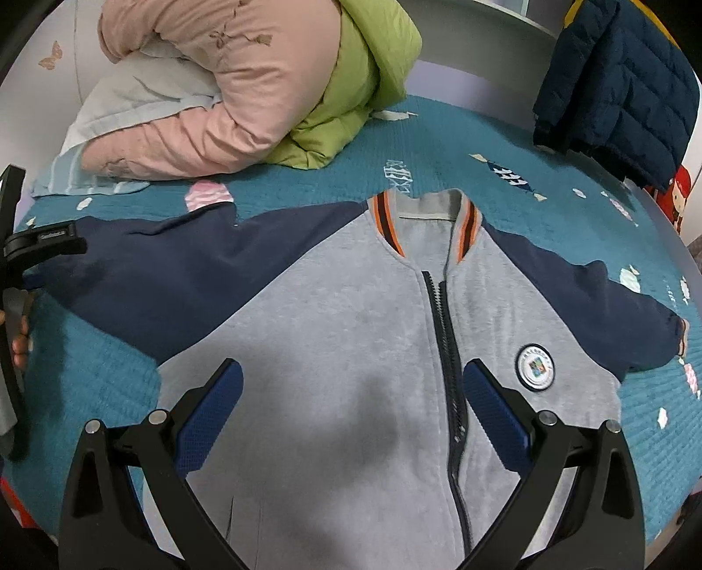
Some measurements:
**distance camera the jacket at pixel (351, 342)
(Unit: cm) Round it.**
21cm, roughly.

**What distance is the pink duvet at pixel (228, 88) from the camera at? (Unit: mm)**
Looks like 272mm.

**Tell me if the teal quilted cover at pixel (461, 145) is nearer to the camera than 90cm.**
yep

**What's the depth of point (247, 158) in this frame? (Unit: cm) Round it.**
34cm, roughly.

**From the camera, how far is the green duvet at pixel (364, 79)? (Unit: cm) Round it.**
It's 34cm away.

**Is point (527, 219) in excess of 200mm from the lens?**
yep

